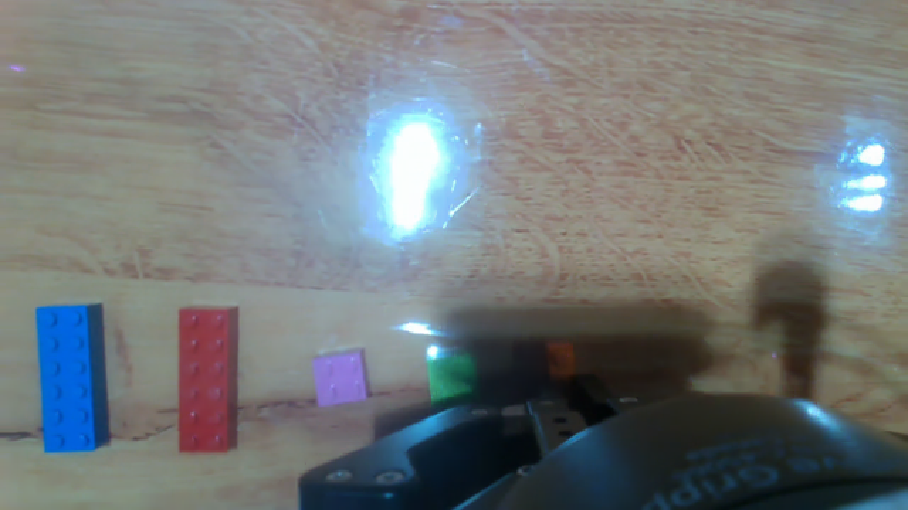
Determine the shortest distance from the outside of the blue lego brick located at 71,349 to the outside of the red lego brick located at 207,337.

0.026 meters

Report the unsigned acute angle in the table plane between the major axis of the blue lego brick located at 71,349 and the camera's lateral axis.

88 deg

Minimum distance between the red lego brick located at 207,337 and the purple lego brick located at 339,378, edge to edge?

0.025 meters

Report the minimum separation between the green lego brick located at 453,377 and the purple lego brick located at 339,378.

0.021 meters

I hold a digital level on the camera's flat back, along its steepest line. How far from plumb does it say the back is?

87 deg

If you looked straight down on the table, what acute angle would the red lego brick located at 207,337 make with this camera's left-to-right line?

89 deg

